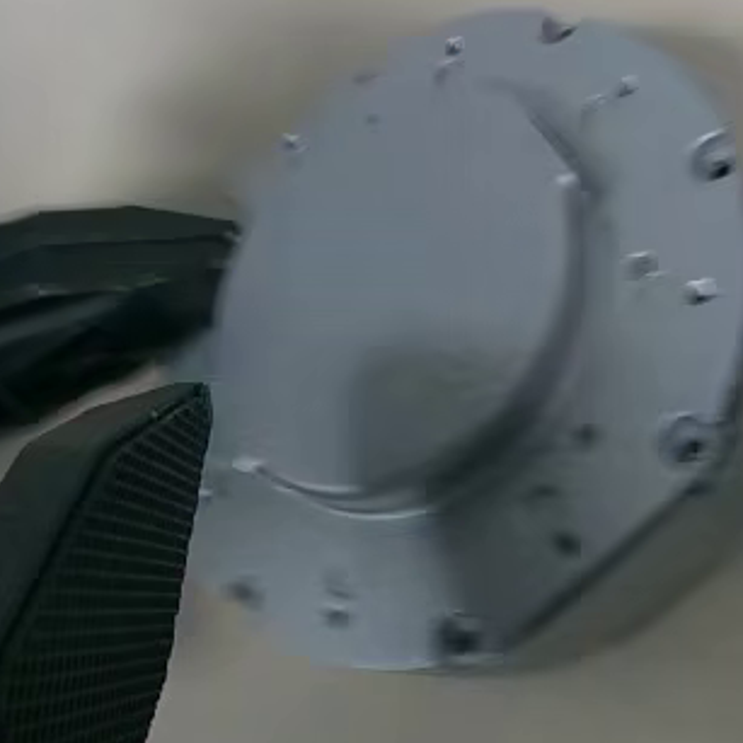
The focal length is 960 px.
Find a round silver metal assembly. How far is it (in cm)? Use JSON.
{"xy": [504, 349], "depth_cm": 11.3}
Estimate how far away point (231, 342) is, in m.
0.139
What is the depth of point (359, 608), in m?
0.120
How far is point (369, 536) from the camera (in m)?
0.122
